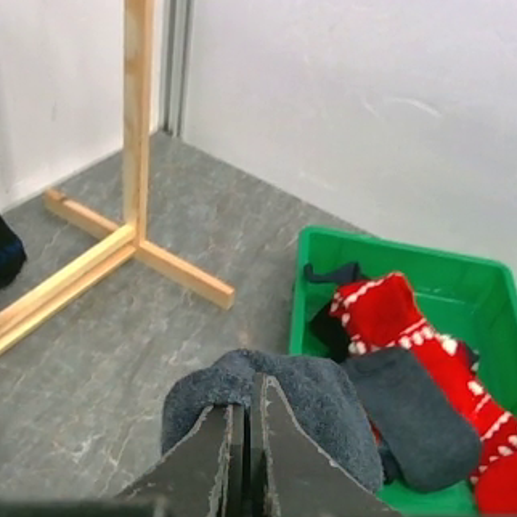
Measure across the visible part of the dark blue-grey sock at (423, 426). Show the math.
True size ≈ 12.9 cm
Opposite edges: (382, 351), (454, 482)
Size in pixels = √((454 - 382)² + (482 - 351)²) = 149 px
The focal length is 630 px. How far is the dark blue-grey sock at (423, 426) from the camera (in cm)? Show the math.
Distance from the camera = focal length · true size / size in pixels = 630 · 12.9 / 149 = 54.5 cm
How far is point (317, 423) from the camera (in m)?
0.15
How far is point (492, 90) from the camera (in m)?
0.70
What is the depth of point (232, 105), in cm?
89.9
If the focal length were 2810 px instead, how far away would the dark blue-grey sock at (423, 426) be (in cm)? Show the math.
Distance from the camera = focal length · true size / size in pixels = 2810 · 12.9 / 149 = 243.3 cm
